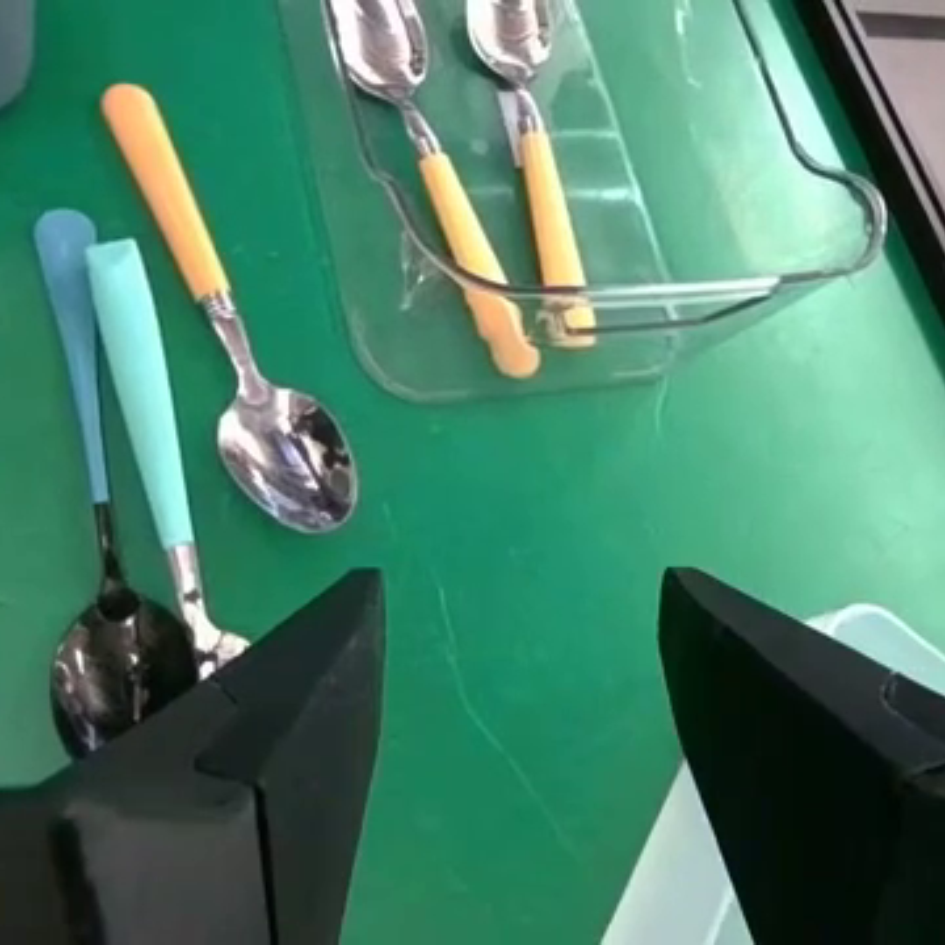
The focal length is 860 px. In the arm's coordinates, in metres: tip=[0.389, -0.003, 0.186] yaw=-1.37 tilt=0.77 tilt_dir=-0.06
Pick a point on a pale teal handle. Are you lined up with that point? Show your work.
Pale teal handle: at (127, 313)
Where the gripper would land, going straight down: (353, 732)
Offset right in the picture ≈ -0.087 m
Offset up in the picture ≈ 0.131 m
Picture right, in the arm's axes = (cos(yaw), sin(yaw)) = (cos(-1.37), sin(-1.37)) = (0.199, -0.980)
Picture up, in the arm's axes = (-sin(yaw), cos(yaw)) = (0.980, 0.199)
Move = offset right × picture right + offset up × picture up = -0.087 × (0.199, -0.980) + 0.131 × (0.980, 0.199) = (0.111, 0.111) m
Goal = tip + move = (0.389, -0.003) + (0.111, 0.111) = (0.500, 0.108) m
Length of the move = √(0.111² + 0.111²) = 0.157 m
Lined up (within 0.02 m)? 0.157 ≥ 0.02, so no
